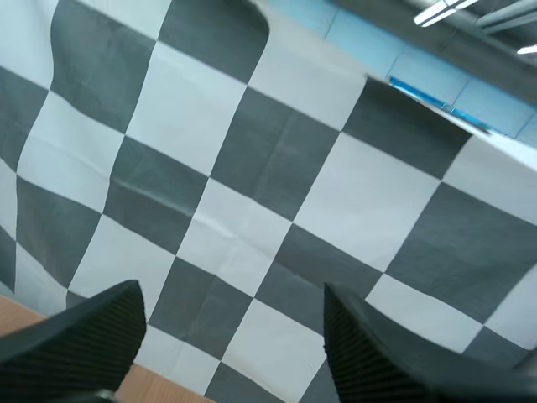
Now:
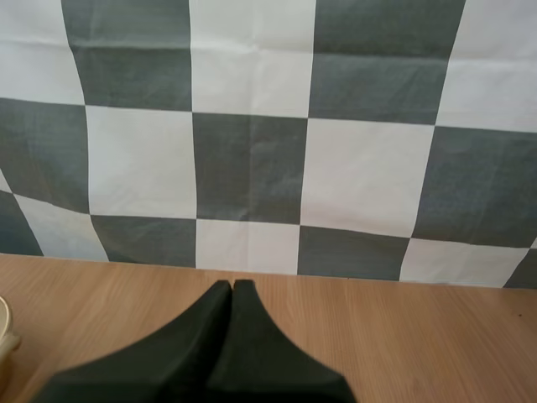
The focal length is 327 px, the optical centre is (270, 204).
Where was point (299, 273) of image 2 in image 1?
[206, 395]
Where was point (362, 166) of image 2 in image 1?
[278, 345]
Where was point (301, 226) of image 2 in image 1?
[221, 362]
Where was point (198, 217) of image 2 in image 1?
[149, 323]
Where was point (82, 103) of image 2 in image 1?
[100, 212]
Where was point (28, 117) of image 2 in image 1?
[56, 205]
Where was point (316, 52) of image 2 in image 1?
[275, 261]
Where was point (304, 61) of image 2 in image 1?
[265, 262]
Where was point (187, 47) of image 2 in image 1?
[190, 216]
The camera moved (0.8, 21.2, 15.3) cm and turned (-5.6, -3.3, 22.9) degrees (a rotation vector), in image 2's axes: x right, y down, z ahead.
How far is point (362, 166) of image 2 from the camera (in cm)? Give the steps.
In image 1: (278, 345)
Lens distortion: small
Without the rotation = (278, 345) rotated by (5.6, 3.3, -22.9) degrees = (342, 293)
Shift in y = 293 − 166 = 127 px
Pixels from centre = 293 − 204 = 89 px
Depth = (focal length × move down − pixels from centre × move ahead) / shift = (327 × 21.2 − 89 × 15.3) / 127 = (6932.4 − 1361.7) / 127 = 5570.7 / 127 = 43.9 cm
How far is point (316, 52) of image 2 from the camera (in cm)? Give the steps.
In image 1: (275, 261)
Lens distortion: small
Without the rotation = (275, 261) rotated by (5.6, 3.3, -22.9) degrees = (309, 219)
Shift in y = 219 − 52 = 167 px
Pixels from centre = 219 − 204 = 15 px
Depth = (focal length × move down − pixels from centre × move ahead) / shift = (327 × 21.2 − 15 × 15.3) / 167 = (6932.4 − 229.5) / 167 = 6702.9 / 167 = 40.1 cm
